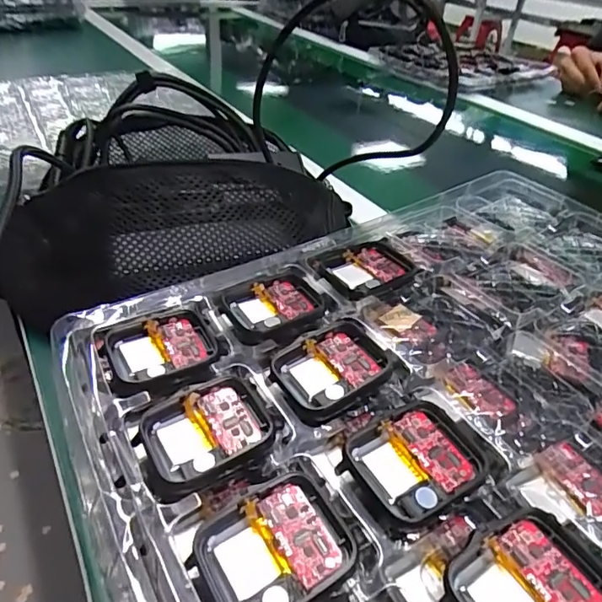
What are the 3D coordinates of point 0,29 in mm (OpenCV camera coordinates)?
(-620, -559, 1054)

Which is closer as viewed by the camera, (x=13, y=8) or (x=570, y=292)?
(x=570, y=292)

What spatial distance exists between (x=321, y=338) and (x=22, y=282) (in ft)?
0.89

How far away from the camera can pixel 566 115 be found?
92.9 cm

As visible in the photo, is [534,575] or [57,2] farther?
[57,2]

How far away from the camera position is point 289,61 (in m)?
1.37

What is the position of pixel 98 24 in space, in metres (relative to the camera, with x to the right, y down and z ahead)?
(-0.464, -0.634, 1.170)

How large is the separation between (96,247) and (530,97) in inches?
36.58

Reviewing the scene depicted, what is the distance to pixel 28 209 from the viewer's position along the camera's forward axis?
385 millimetres

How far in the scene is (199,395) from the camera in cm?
19.9

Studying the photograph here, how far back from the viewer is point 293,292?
0.26m

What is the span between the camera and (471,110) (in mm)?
936

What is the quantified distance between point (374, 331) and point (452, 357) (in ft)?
0.12

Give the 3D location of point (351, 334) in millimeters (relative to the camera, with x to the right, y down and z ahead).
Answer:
(22, 15, 225)

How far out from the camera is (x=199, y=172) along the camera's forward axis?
0.33 m

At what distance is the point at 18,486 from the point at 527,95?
1.26m

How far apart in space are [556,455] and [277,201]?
0.24 meters

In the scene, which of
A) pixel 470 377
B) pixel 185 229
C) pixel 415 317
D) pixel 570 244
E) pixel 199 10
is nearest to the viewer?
pixel 470 377

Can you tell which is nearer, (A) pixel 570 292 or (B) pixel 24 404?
(A) pixel 570 292

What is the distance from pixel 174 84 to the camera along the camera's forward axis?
1.465ft

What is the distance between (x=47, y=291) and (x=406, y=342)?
271 mm

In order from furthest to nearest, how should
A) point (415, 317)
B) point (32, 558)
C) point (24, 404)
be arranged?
point (24, 404), point (32, 558), point (415, 317)

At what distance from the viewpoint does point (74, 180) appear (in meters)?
0.34
